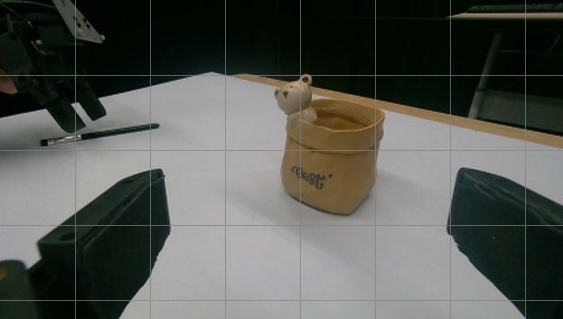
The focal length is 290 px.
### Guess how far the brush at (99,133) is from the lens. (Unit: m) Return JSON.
{"result_m": 0.402}

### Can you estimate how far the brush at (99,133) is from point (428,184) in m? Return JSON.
{"result_m": 0.421}

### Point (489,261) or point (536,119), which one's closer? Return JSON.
{"result": "point (489,261)"}

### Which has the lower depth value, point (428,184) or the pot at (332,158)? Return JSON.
{"result": "pot at (332,158)"}

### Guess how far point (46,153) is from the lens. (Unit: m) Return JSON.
{"result_m": 0.362}

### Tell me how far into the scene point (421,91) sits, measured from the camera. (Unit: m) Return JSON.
{"result_m": 1.818}

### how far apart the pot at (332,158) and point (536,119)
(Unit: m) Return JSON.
{"result_m": 1.663}

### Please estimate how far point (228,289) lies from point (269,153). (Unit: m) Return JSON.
{"result_m": 0.184}

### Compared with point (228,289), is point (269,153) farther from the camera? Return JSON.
{"result": true}

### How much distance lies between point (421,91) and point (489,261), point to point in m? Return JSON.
{"result_m": 1.987}

